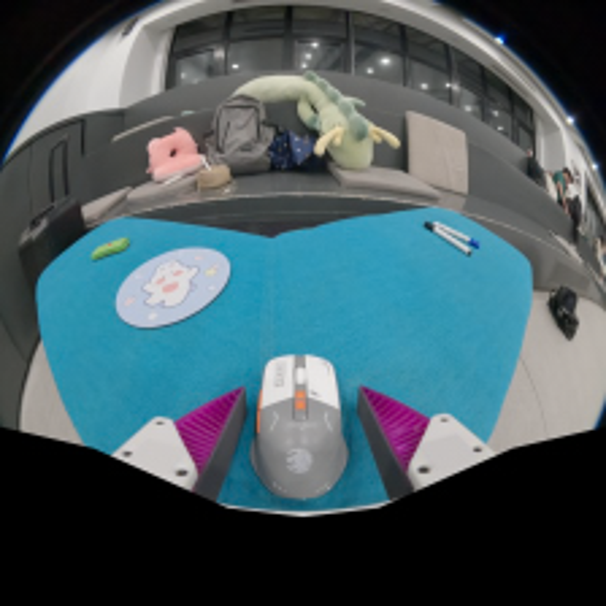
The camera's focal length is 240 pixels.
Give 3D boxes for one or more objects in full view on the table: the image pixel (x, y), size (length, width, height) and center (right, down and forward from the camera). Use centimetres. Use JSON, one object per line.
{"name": "gray computer mouse", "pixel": [298, 450], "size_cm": [11.7, 6.7, 4.4], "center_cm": [-0.1, 9.0, 16.0]}

